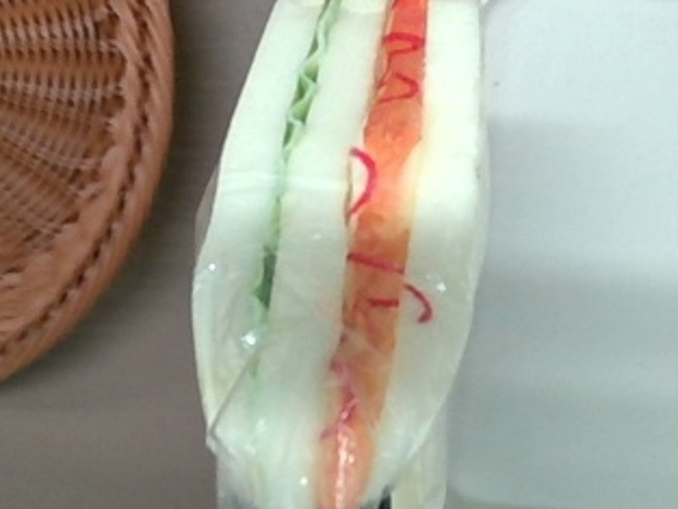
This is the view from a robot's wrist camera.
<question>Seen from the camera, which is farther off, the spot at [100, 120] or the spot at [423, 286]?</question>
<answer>spot at [100, 120]</answer>
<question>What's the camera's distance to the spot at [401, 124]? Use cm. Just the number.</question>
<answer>15.5</answer>
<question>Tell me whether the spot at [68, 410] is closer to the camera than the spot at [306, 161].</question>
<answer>no</answer>
